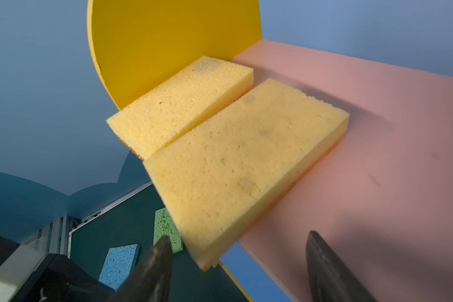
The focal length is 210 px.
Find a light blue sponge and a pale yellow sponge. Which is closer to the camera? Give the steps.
Light blue sponge: pixel (121, 257), depth ≈ 51.9 cm
Pale yellow sponge: pixel (222, 174), depth ≈ 11.7 cm
Depths: 11.7 < 51.9
Answer: pale yellow sponge
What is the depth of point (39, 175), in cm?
56.6
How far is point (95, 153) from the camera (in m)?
0.612
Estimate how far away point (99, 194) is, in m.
0.683
